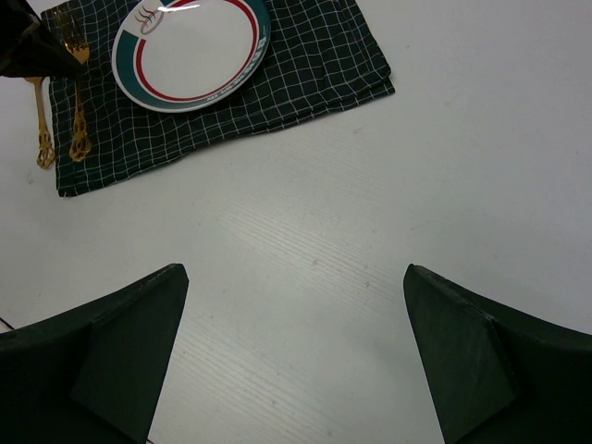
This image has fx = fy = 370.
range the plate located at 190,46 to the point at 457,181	0.35 metres
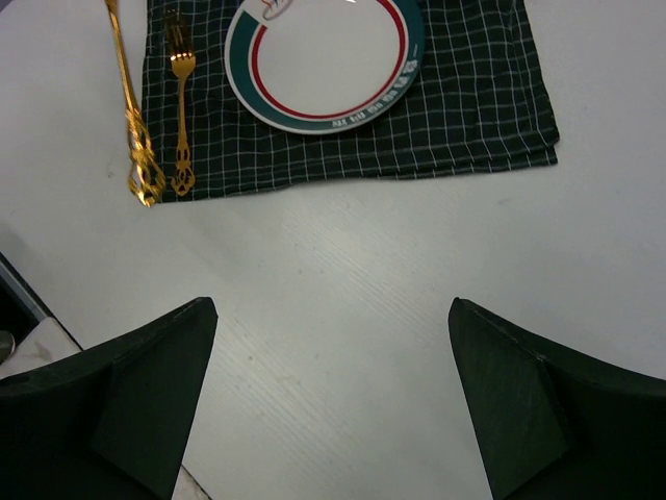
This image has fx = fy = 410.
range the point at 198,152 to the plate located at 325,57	0.16 metres
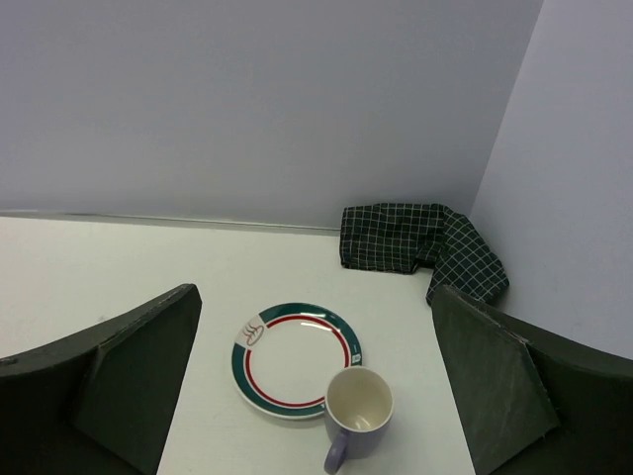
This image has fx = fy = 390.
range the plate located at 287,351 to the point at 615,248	0.45 metres
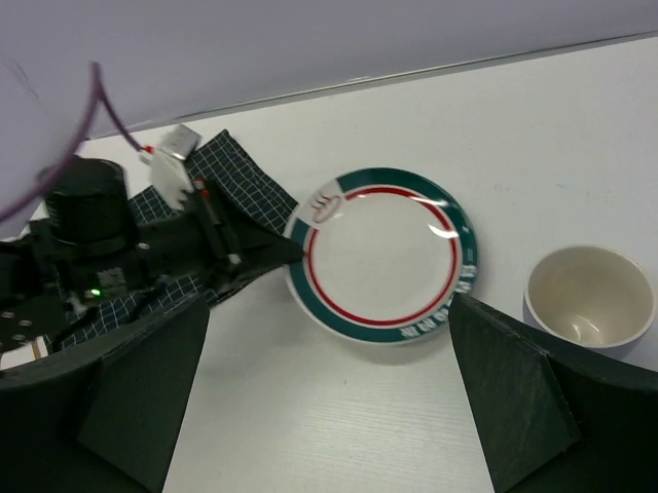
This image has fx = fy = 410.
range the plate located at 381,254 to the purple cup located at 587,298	0.19 metres
